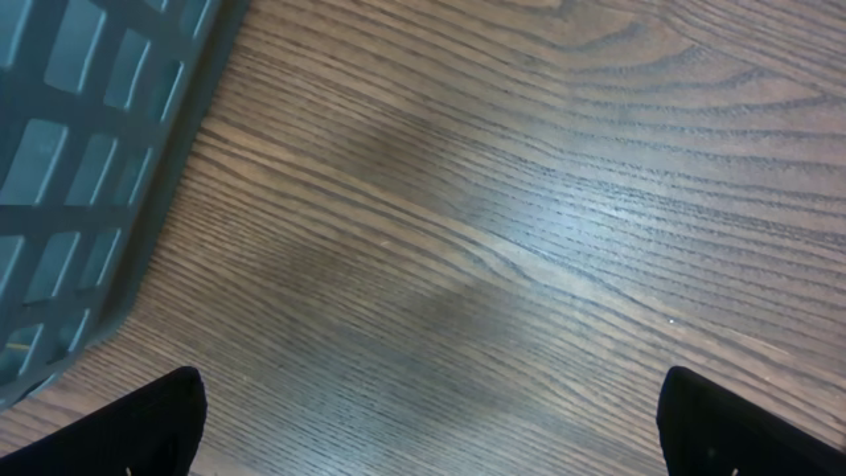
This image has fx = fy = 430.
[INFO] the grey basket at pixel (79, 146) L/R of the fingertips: left
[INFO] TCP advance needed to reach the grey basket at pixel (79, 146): 2.6 in
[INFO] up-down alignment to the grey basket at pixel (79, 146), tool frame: up: 1.5 in
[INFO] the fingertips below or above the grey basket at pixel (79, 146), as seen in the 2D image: below
